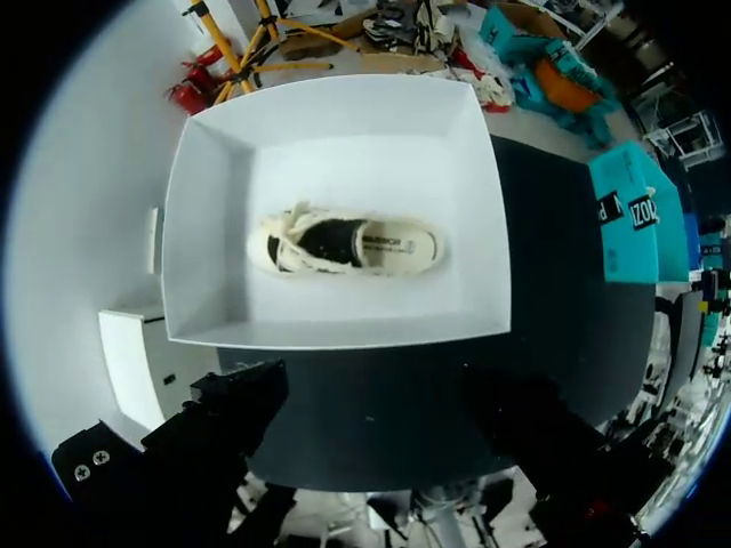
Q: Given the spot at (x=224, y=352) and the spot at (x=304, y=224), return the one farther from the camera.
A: spot at (x=224, y=352)
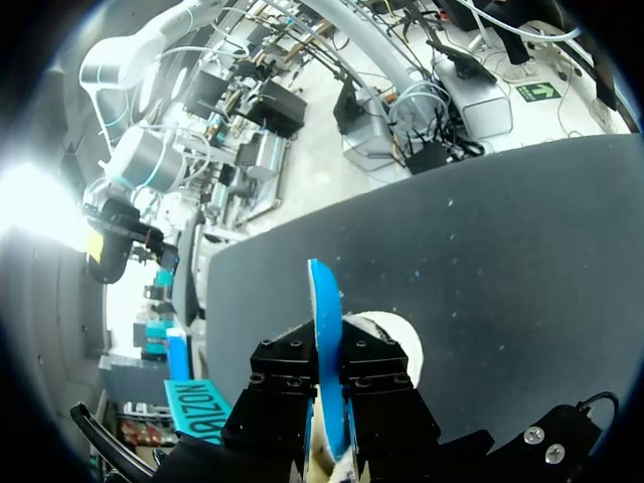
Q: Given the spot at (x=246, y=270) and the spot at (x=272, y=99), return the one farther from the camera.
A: spot at (x=272, y=99)
